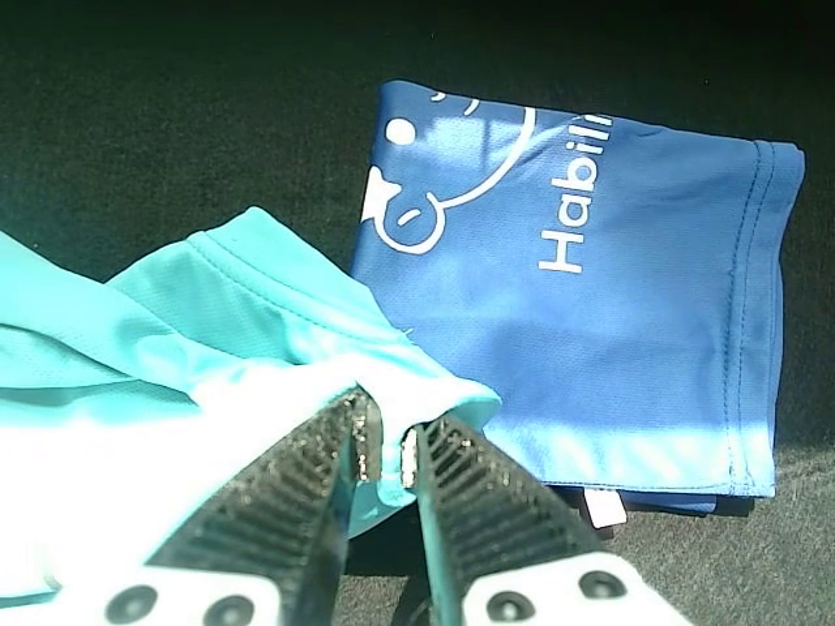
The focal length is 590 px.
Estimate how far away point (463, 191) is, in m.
0.242
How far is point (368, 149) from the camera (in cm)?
25.7
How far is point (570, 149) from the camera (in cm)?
25.3
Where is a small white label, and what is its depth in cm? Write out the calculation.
Location: (607, 511)
Edge pixels: (601, 489), (610, 525)
Size in pixels = sqrt((610 - 601)^2 + (525 - 489)^2) = 37 px
True size: about 1.4 cm
Depth = focal length * true size / size in pixels = 590 * 1.4 / 37 = 22.3 cm
